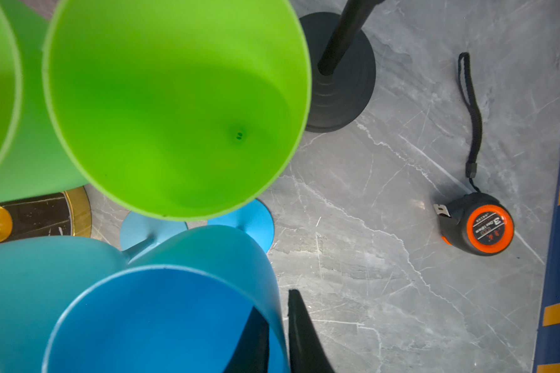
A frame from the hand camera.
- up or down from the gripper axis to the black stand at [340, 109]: up
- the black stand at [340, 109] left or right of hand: right
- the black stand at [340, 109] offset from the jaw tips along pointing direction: 162 mm
